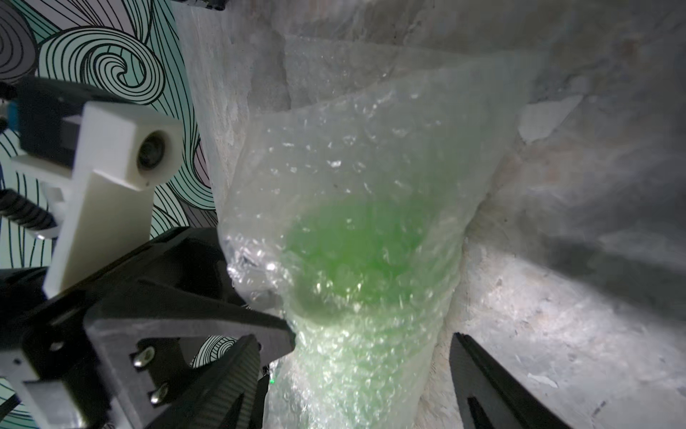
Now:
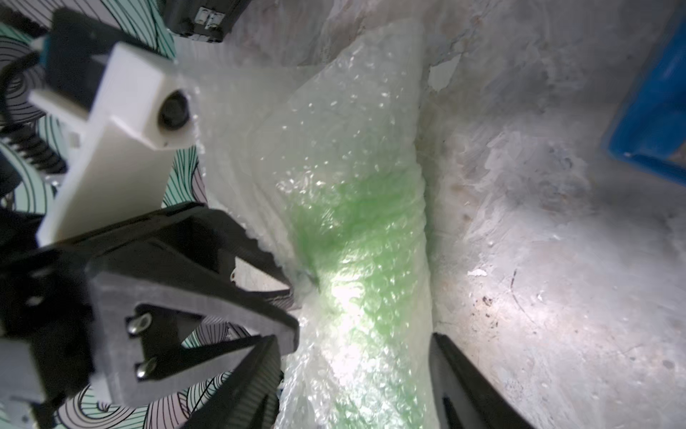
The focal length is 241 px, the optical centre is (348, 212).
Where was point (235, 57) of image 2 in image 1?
[240, 30]
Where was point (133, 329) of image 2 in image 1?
moved
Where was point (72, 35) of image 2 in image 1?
moved
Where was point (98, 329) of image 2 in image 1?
moved
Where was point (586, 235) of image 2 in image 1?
out of view
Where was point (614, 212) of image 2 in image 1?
out of view
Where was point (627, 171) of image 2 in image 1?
out of view
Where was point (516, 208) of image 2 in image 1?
[628, 333]
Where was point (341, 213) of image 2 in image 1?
moved
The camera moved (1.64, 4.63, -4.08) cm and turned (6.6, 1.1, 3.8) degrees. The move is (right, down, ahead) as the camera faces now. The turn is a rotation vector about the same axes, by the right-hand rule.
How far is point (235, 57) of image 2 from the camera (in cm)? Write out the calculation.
Match in image 1: (240, 30)
Lens distortion: small, but non-square pixels can throw off triangulation
Depth ~ 30.9 cm
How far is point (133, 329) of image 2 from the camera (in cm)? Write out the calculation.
Match in image 1: it moved, so can't triangulate
Depth ~ 9.7 cm
